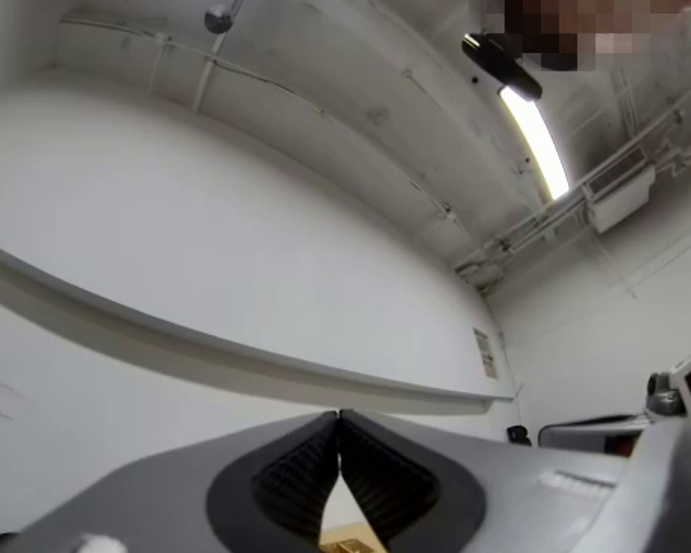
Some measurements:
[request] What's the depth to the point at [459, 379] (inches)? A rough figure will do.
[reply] approx. 64 inches
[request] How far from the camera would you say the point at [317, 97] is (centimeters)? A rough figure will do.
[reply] approx. 162 centimeters
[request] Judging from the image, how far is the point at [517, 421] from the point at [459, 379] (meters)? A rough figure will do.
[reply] approx. 1.63 meters
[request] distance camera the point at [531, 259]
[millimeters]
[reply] approx. 2894 millimeters
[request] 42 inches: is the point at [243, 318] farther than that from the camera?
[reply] no
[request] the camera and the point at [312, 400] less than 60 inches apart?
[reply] yes
